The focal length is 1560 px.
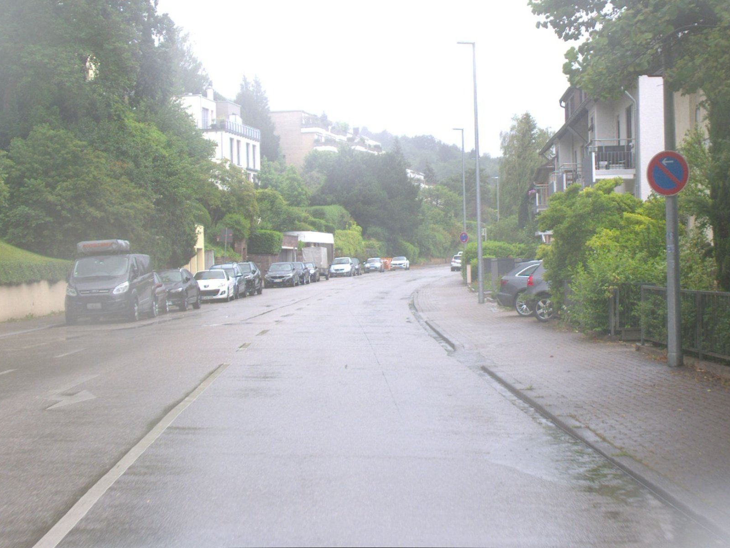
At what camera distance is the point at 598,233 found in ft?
105

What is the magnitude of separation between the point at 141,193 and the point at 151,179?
3558 millimetres

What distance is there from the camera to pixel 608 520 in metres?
9.31

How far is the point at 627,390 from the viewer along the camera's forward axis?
17.9 metres

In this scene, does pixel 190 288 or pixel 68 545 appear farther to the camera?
pixel 190 288

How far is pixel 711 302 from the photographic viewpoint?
66.8 feet

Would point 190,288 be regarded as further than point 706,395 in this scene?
Yes

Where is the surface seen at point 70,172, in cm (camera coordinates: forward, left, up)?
(5510, 1040, 354)

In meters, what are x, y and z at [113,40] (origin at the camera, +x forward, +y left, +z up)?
(60.48, 9.74, 8.98)

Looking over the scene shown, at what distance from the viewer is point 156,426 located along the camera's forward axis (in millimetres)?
14420

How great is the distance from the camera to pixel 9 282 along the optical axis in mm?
43630

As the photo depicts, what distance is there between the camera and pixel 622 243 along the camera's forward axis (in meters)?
31.3

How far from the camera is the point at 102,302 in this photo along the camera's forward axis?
141 ft

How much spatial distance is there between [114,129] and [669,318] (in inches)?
1596

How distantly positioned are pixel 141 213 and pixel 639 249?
28135 millimetres

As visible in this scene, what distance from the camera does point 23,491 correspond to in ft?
33.9

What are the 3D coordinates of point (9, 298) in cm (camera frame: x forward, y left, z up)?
(4380, 998, -68)

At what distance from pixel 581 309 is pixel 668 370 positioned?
1048cm

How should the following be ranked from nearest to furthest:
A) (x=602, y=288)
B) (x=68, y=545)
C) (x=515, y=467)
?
(x=68, y=545) → (x=515, y=467) → (x=602, y=288)

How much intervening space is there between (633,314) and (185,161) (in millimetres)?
46250

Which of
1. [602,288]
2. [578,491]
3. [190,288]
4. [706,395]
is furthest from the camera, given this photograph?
[190,288]

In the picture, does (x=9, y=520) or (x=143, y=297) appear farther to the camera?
(x=143, y=297)

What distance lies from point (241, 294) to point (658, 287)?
141 feet
